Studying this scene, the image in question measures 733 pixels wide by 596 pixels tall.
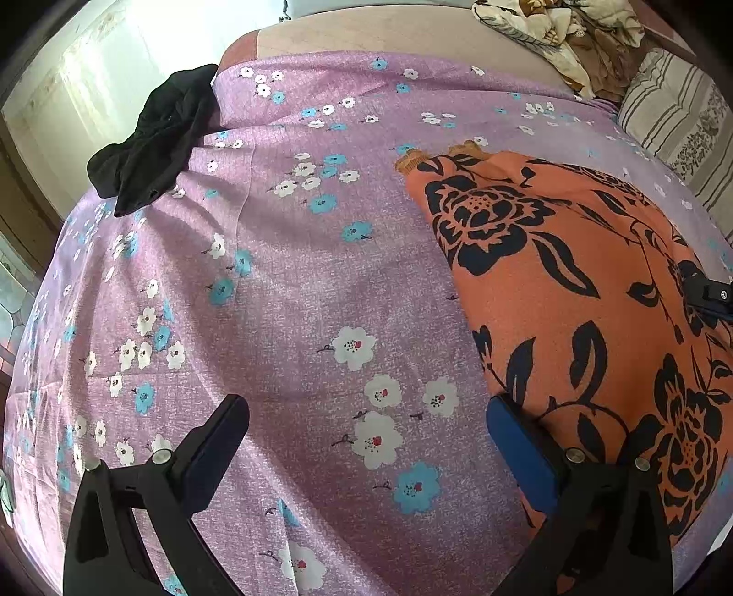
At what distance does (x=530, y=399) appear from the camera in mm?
84

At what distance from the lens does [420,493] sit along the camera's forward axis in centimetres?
10.1

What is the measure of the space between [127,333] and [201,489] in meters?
0.18

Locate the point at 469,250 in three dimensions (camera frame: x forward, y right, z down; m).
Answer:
(0.118, 0.047, -0.029)

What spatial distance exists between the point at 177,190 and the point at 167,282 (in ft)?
0.63

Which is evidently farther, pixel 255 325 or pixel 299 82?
pixel 299 82

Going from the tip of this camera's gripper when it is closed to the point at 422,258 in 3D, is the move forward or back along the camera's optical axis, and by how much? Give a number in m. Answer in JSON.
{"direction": "forward", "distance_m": 0.035}

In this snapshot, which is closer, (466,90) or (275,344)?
(275,344)

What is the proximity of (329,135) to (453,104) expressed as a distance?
0.624ft

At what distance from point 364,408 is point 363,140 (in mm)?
270

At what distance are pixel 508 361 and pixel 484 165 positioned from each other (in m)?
0.13

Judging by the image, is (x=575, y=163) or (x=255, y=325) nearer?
(x=255, y=325)

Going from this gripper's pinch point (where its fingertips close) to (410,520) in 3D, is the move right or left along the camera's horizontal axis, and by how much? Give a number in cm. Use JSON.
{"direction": "right", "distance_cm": 1.9}

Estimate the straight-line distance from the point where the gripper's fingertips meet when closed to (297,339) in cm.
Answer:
4.6

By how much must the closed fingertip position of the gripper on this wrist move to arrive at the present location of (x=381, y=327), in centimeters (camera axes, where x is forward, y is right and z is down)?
(1.6, 0.9, -2.8)

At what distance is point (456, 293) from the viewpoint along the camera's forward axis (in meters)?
0.15

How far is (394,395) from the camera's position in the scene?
12.6 cm

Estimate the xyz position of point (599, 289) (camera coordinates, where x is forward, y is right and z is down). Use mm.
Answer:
(77, 86, -10)

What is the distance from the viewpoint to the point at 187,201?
0.822 ft

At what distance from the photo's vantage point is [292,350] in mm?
145

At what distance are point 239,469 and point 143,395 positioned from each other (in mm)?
91

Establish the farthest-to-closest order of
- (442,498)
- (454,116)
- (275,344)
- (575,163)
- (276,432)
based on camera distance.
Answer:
(454,116) → (575,163) → (275,344) → (276,432) → (442,498)

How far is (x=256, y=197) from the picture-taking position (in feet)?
0.74

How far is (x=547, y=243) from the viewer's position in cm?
9.5

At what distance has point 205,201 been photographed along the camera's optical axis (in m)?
0.24

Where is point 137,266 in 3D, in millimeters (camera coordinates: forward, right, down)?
(207, -225, -48)

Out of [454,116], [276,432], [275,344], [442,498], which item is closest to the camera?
[442,498]
